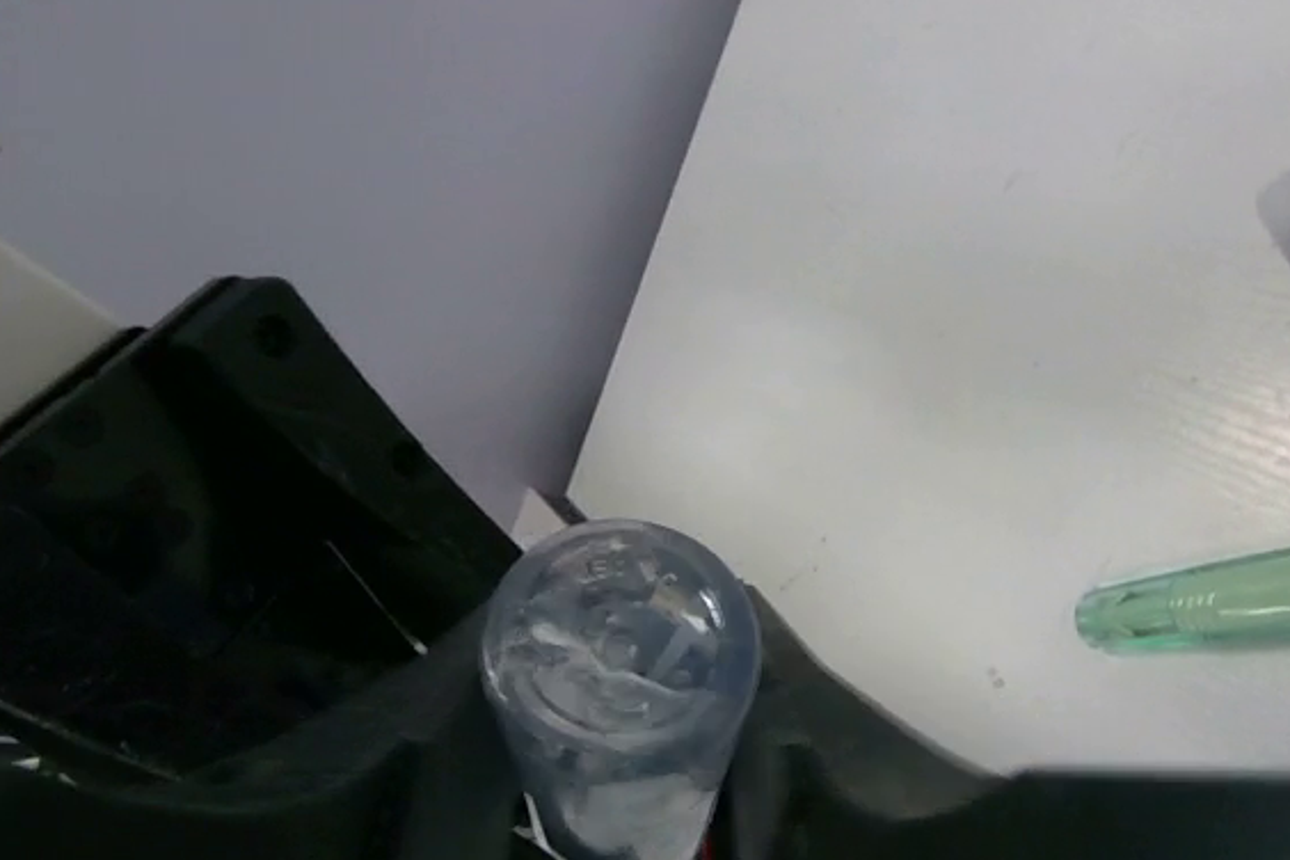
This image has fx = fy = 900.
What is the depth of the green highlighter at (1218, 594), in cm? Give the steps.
Real size ≈ 2.6 cm
Opposite edges: (1217, 563), (1222, 645)
Apparent size = sqrt((1222 - 1217)^2 + (645 - 563)^2) = 82 px
Depth = focal length * real size / apparent size = 900 * 2.6 / 82 = 28.5 cm
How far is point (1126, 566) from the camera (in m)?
0.316
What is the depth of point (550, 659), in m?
0.101
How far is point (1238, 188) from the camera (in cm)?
30.6
